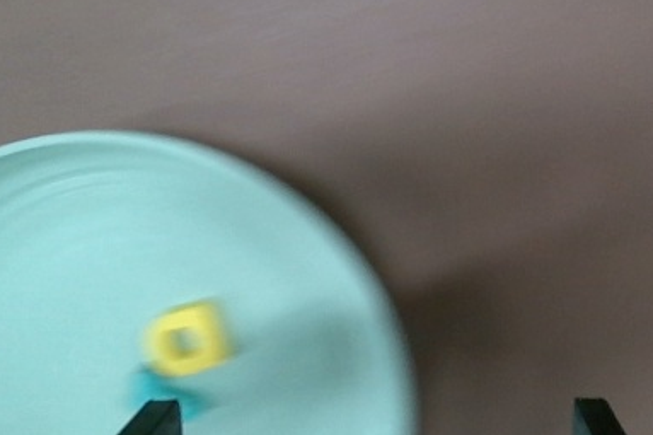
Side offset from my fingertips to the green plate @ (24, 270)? Left by 5.1 inches
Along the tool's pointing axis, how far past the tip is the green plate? Around 2.7 inches
